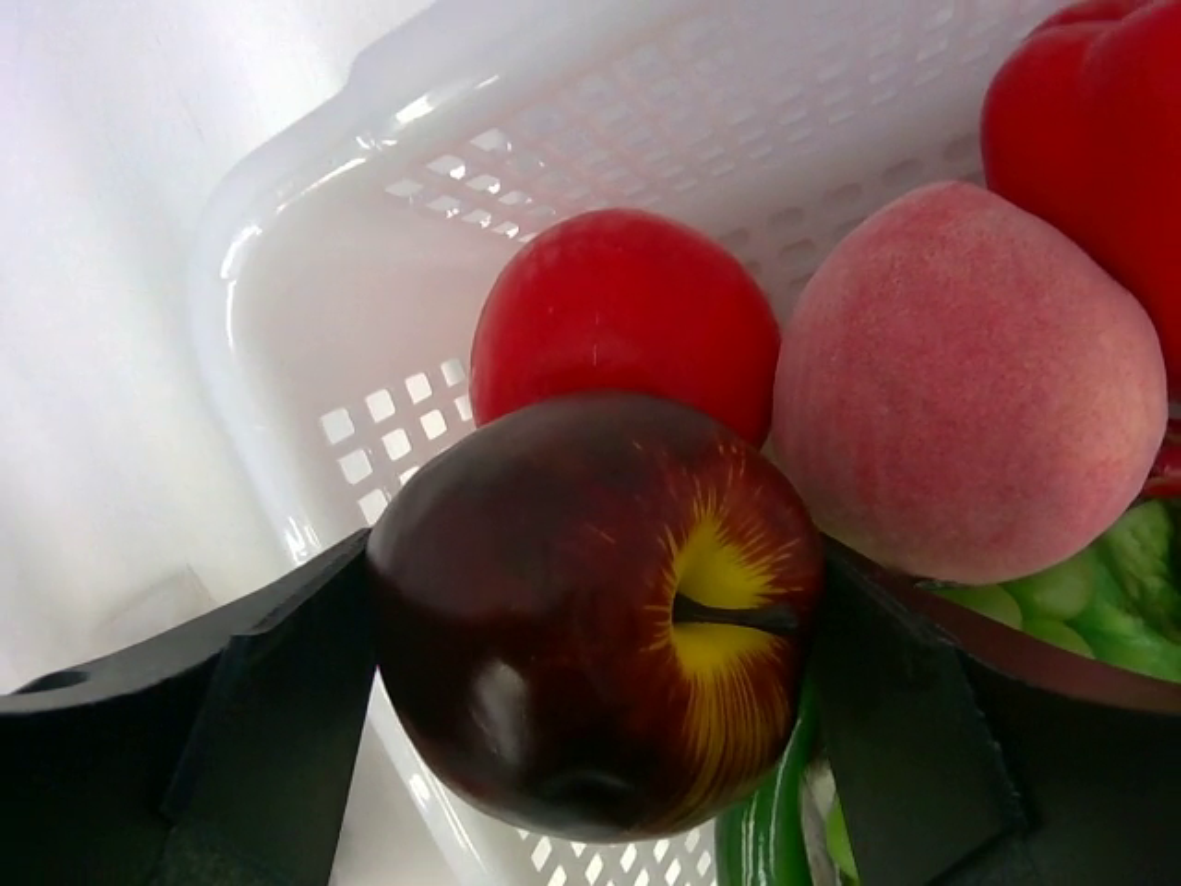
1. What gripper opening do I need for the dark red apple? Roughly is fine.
Roughly 7 cm.
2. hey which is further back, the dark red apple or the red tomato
The red tomato.
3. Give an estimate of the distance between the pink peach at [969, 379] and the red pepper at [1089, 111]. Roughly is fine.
Roughly 5 cm.
